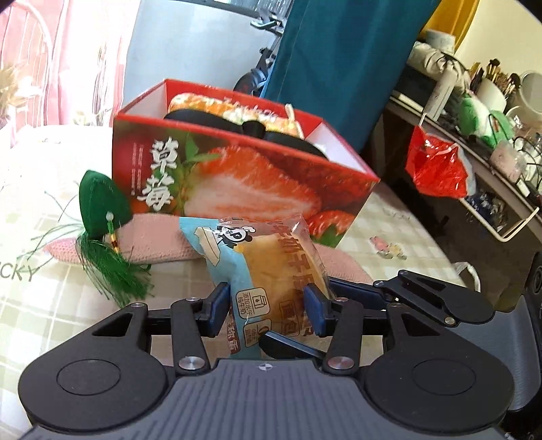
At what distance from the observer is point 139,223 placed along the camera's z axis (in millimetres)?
251

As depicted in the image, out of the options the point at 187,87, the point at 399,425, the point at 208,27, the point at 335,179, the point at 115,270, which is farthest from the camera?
the point at 208,27

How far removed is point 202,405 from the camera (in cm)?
4.5

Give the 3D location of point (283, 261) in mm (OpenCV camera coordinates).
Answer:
(11, 21, 163)

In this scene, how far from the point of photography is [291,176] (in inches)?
10.45

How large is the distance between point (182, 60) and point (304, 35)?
1.59 meters

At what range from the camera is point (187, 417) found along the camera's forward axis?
0.134ft

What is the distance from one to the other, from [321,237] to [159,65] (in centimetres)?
189.7

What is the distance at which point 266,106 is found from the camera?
0.42 meters

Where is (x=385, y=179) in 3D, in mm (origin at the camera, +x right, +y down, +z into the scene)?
(464, -193, 898)

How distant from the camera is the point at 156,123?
0.21 m

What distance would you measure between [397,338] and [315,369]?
31 millimetres

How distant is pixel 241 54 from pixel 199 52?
33.2 cm

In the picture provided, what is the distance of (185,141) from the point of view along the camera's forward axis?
0.735 feet

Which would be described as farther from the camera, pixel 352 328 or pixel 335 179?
pixel 335 179

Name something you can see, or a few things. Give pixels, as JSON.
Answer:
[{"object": "checked tablecloth", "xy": [51, 305]}]

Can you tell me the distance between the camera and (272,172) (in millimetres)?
259

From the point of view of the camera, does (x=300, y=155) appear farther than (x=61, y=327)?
Yes
